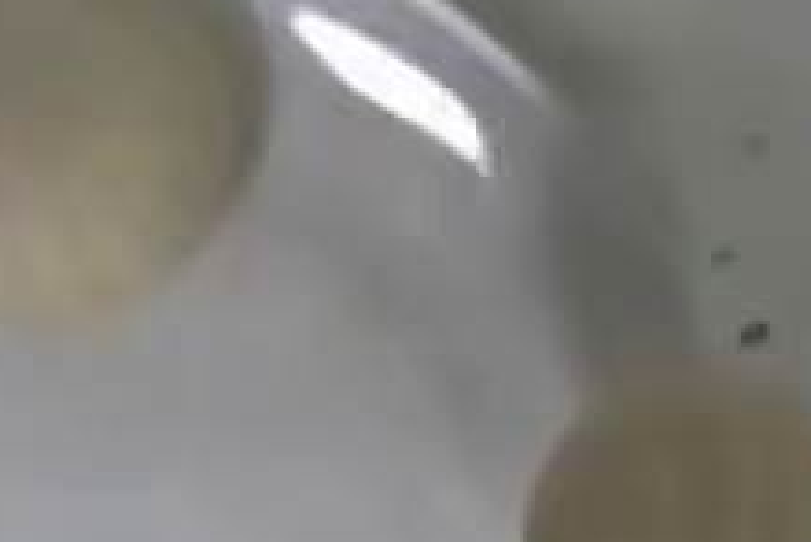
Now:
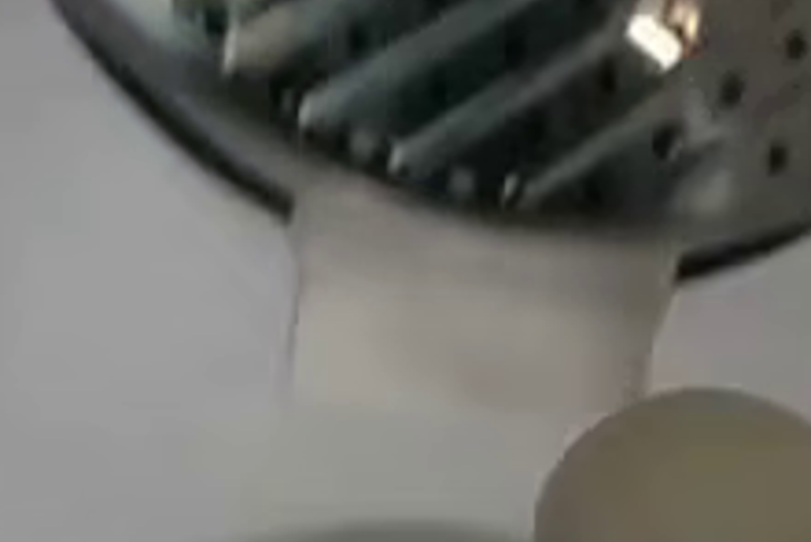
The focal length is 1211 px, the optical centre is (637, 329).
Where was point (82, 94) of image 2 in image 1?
out of view
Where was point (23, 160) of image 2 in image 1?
out of view
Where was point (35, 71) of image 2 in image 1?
out of view
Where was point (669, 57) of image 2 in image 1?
out of view
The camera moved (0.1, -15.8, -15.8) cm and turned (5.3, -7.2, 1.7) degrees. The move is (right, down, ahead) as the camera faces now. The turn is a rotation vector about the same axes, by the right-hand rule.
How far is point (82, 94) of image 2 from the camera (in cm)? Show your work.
Match in image 1: out of view, so can't triangulate
Depth ~ 44.5 cm
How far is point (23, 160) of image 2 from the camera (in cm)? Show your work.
Match in image 1: out of view, so can't triangulate
Depth ~ 43.8 cm
